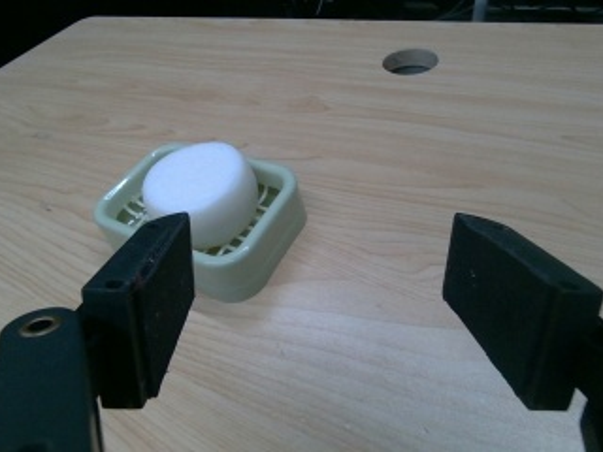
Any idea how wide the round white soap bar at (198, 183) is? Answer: 0.064 metres
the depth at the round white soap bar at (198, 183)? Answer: 0.230 metres
